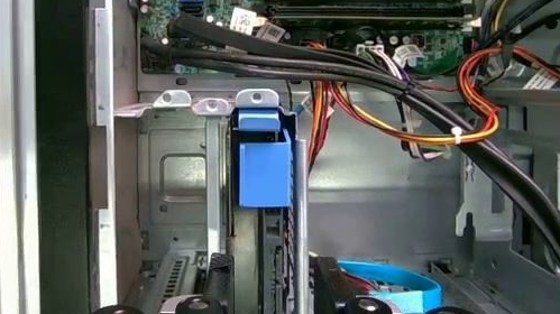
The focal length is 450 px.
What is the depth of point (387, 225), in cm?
33.9
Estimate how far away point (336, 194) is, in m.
0.337
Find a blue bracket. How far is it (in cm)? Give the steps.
Position in the image: (264, 160)
Endpoints: (265, 109), (265, 206)
Span in the image = 206 − 109 = 97 px
Actual span ≈ 3.9 cm
Distance from the camera = focal length × actual span ÷ span in the image = 450 × 3.9 ÷ 97 = 18.1 cm
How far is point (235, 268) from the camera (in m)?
0.185
